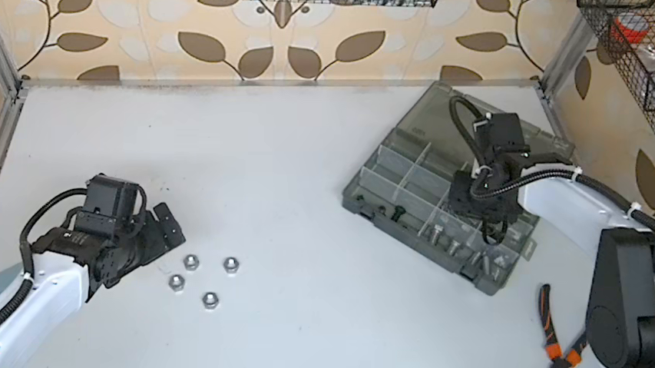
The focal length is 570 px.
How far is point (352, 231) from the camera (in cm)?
101.2
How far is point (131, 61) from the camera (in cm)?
121.8
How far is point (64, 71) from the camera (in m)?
1.24
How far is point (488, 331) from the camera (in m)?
0.92
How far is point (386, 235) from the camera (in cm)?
98.6
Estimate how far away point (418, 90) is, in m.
1.22
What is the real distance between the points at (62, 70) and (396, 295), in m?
0.83
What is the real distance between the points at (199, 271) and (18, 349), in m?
0.48
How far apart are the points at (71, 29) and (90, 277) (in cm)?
69.4
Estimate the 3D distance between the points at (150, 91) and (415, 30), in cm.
57.0
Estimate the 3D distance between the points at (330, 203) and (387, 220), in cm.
10.5
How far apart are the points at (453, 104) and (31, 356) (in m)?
0.64
